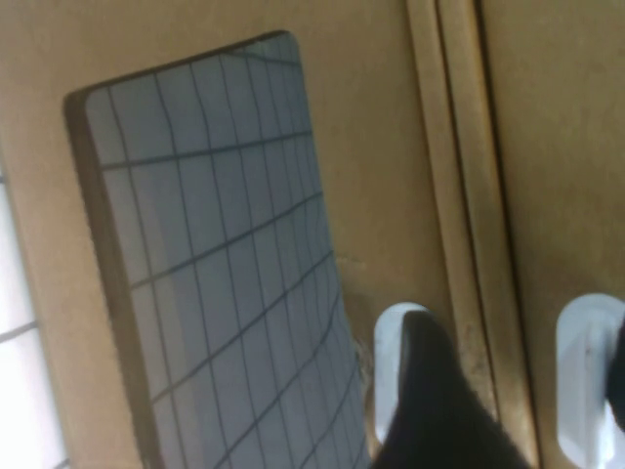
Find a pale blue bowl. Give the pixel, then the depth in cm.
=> Not in frame.
